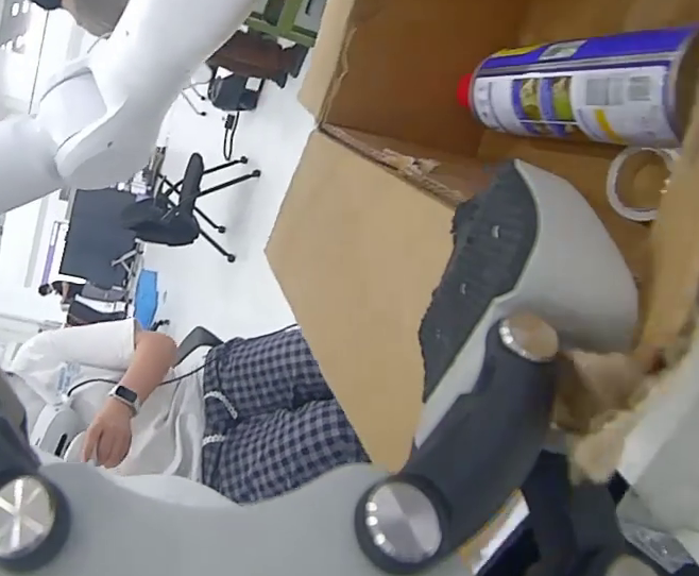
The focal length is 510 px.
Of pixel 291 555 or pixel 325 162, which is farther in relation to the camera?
pixel 325 162

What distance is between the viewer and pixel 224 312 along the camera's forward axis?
3.09 metres

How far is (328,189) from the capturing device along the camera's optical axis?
369 millimetres

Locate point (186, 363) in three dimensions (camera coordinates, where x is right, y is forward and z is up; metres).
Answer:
(-0.381, 1.174, -0.182)

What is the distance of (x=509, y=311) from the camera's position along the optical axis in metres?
0.09

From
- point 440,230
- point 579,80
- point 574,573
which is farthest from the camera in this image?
point 579,80

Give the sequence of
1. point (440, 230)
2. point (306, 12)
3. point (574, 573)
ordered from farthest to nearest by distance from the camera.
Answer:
point (306, 12), point (440, 230), point (574, 573)

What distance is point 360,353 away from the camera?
29.2 centimetres

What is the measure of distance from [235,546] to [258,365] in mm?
1021

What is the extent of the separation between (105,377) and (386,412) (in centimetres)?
100.7

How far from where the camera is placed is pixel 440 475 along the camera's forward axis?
0.07m

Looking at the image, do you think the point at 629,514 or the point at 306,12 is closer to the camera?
the point at 629,514

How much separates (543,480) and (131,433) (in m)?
1.08

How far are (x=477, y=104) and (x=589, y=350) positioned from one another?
0.34m

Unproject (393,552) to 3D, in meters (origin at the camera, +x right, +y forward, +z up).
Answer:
(0.004, 0.062, -0.028)

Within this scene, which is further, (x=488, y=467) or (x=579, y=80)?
(x=579, y=80)

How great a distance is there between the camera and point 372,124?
1.427 ft

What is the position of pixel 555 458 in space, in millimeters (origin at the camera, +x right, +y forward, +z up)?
(32, 97, -27)

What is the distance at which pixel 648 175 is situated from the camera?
337 millimetres

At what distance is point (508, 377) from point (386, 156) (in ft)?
0.86

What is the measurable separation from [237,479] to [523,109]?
0.86 metres

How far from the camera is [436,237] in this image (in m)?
0.26

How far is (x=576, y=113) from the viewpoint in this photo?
314 mm
